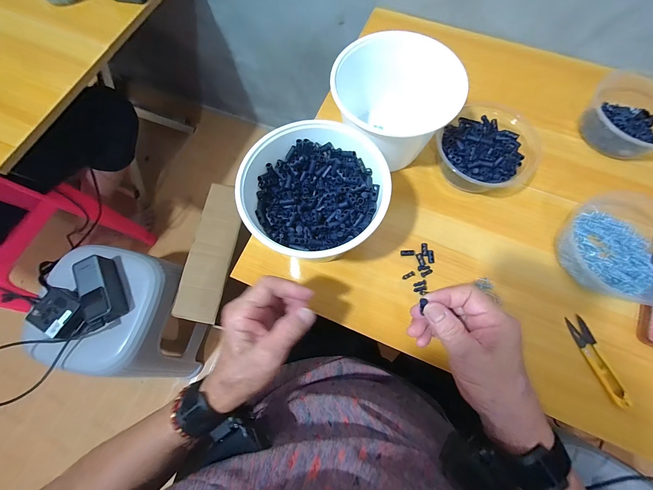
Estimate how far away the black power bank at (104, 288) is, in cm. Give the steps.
Endpoints: (91, 255), (110, 322)
Actual span ~ 14.4 cm
Span in pixels = sqrt((110 - 91)**2 + (322 - 255)**2) = 70 px
Focal length ~ 280 px
Distance from the camera = focal length * actual span / span in pixels = 280 * 14.4 / 70 = 57.6 cm
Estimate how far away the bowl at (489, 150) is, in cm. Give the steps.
Endpoints: (437, 150), (540, 150)
Actual span ~ 15.4 cm
Span in pixels = 540 - 437 = 103 px
Distance from the camera = focal length * actual span / span in pixels = 280 * 15.4 / 103 = 41.9 cm
